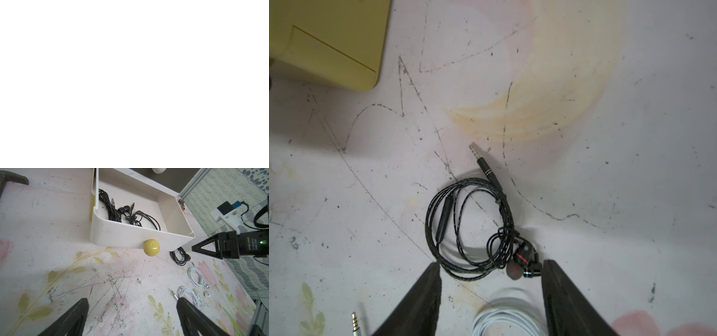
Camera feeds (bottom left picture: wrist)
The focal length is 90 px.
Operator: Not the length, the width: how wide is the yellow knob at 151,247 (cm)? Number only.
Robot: 2.8
